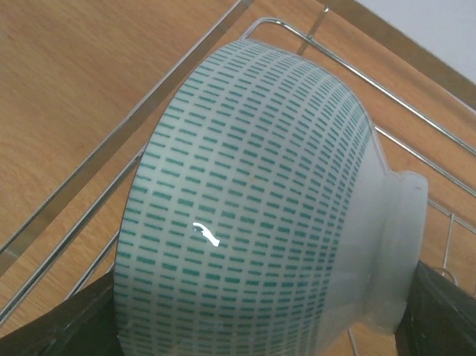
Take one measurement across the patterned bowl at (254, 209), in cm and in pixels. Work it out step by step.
Actual size ≈ 6.9 cm
Edges: (128, 199), (426, 199)
Size in the image = 426 - 128 = 298 px
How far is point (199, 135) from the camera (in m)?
0.068
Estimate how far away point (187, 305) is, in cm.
6.4
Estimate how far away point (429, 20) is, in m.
0.313
